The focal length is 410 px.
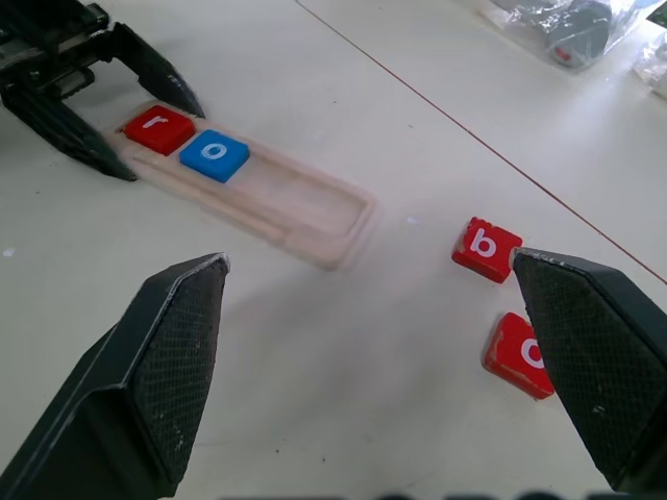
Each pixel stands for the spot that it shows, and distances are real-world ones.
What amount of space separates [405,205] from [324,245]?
5.9 cm

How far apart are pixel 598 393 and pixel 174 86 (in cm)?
27.0

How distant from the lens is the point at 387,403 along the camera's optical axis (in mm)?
173

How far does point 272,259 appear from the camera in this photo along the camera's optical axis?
0.699ft

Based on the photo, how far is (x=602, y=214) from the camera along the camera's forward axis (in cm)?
26.1

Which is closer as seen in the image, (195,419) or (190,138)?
(195,419)

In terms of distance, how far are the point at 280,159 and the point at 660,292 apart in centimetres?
23.2

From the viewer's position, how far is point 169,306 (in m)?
0.070

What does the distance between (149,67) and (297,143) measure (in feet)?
0.341

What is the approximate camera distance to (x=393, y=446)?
16.3cm

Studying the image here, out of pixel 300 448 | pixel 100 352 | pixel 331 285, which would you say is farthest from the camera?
pixel 331 285

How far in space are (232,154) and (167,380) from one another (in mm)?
200

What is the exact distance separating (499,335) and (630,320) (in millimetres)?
134

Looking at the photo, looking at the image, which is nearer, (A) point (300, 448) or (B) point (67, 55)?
(A) point (300, 448)

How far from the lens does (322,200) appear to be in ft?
0.791

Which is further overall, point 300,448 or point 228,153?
point 228,153

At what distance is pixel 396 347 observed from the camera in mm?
189

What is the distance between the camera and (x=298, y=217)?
0.760 feet

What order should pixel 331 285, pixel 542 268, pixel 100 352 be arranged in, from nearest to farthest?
1. pixel 100 352
2. pixel 542 268
3. pixel 331 285

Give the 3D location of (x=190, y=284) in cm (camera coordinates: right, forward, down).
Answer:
(-2.6, 7.8, 0.7)

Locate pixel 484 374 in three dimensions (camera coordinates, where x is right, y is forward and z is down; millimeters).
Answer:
(71, 186, 57)

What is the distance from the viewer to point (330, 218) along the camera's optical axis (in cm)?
23.4

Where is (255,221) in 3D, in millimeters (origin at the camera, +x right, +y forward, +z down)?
(-40, 226, -16)
